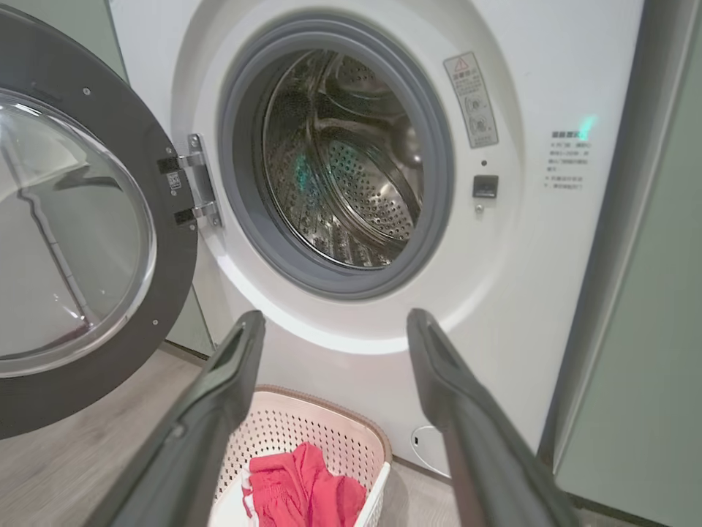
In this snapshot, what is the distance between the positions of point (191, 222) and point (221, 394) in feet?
1.719

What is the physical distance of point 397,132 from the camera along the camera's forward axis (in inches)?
30.86

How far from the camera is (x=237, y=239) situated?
1.918 feet

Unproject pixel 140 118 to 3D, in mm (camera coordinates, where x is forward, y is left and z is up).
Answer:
(460, 272, 187)

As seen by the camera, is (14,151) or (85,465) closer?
(14,151)

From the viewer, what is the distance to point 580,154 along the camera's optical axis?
0.306m

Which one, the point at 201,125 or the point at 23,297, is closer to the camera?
the point at 23,297

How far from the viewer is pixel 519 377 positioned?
0.416 metres

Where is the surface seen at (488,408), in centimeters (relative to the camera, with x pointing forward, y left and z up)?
(7.1, -2.8, -2.9)

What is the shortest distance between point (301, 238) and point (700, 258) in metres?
0.509

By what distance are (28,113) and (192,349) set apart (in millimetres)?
598

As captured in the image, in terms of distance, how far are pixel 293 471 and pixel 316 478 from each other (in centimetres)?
3.5

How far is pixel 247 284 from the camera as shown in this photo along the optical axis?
607mm

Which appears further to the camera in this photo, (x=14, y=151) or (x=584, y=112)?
(x=14, y=151)

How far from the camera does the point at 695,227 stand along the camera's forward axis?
0.301 m

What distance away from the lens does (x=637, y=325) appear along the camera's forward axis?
349 mm

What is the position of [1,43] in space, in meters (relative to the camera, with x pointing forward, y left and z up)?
(0.336, 0.345, 0.219)

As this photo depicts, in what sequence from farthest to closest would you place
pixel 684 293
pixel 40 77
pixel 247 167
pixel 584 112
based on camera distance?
pixel 247 167, pixel 40 77, pixel 684 293, pixel 584 112

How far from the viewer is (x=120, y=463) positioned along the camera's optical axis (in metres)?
0.647

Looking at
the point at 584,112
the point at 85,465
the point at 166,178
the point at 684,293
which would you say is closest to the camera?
the point at 584,112

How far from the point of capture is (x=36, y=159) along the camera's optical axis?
1.265 ft

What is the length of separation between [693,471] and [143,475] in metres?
0.559

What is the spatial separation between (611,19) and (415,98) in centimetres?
15.8
